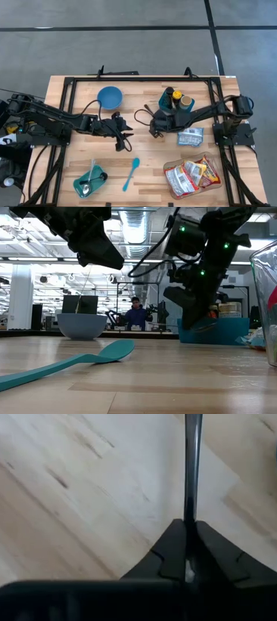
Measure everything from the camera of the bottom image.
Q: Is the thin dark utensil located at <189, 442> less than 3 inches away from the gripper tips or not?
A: yes
